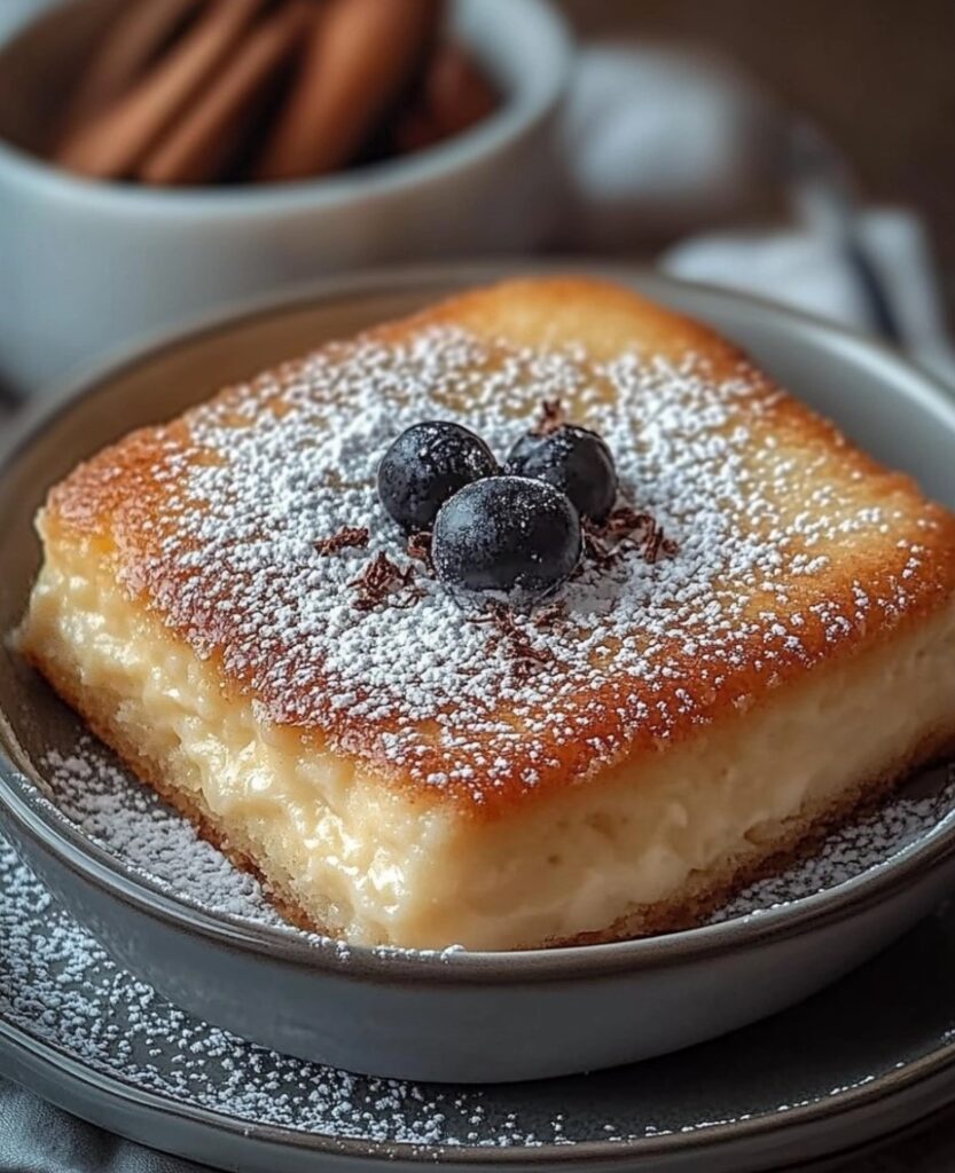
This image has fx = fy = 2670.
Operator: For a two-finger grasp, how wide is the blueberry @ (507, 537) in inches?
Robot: 0.6
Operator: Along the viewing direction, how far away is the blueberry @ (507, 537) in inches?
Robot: 11.2
